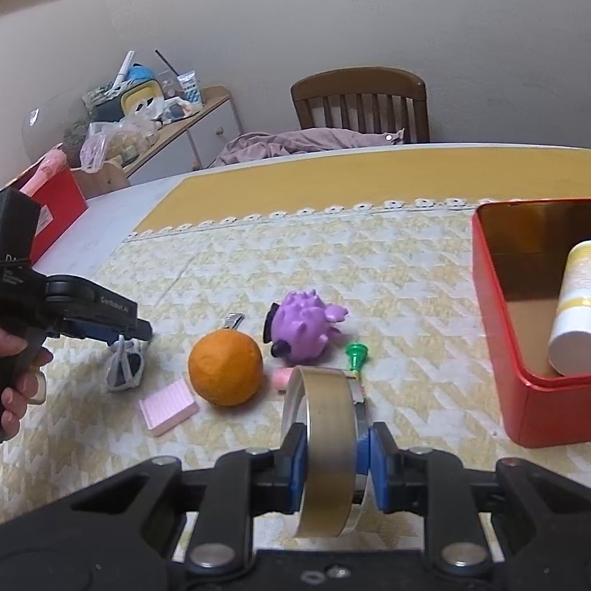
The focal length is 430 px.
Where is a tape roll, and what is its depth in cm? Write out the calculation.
Position in the image: (319, 395)
Edges: (315, 537), (329, 369)
Apparent span = √((329 − 315)² + (537 − 369)²) = 169 px
True span ≈ 5.9 cm
Distance = focal length × true span ÷ apparent span = 430 × 5.9 ÷ 169 = 15.0 cm
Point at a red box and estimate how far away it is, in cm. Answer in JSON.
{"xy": [544, 411], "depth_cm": 20.9}
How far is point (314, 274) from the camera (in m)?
0.402
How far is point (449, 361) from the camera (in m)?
0.298
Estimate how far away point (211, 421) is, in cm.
30.1
